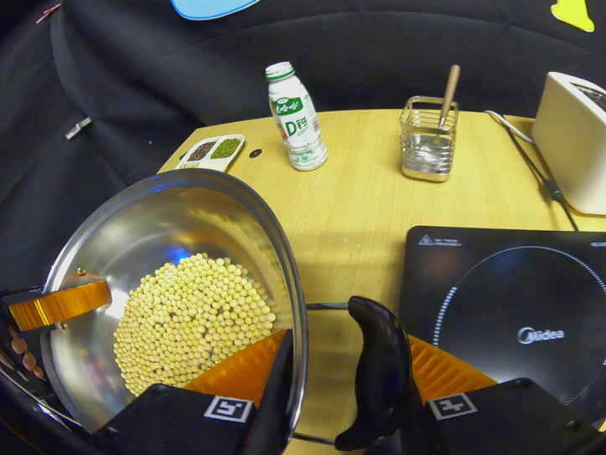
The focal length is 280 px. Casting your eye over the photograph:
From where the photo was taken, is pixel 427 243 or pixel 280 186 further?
pixel 280 186

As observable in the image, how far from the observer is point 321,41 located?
494 mm

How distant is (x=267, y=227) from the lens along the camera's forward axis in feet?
0.51

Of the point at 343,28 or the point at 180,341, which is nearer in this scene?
the point at 180,341

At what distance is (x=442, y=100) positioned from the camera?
12.81 inches

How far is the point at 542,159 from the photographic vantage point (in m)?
0.32

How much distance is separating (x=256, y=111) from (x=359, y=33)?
1.200 ft

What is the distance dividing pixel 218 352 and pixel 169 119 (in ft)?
2.41

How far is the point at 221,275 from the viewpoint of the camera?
0.719 feet

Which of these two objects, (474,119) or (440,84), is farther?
(440,84)

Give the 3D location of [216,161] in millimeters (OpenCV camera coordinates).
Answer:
(-183, -151, 522)

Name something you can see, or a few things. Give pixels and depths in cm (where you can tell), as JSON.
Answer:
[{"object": "desk", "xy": [352, 201], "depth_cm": 38.0}, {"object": "white toaster", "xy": [594, 143]}, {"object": "pot", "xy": [175, 277], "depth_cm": 23.0}, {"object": "bottle", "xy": [295, 118], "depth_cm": 36.6}, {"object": "induction cooktop", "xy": [519, 319], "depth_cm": 16.2}, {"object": "wire holder", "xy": [429, 139]}]

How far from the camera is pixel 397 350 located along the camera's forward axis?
0.321 feet

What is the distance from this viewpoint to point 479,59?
0.42 metres

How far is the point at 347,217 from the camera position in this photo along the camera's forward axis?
36.5cm

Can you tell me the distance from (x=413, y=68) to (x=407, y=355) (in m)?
0.68

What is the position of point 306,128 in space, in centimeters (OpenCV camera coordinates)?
(0.2, -17.1, 38.5)

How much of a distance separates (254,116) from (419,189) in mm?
535
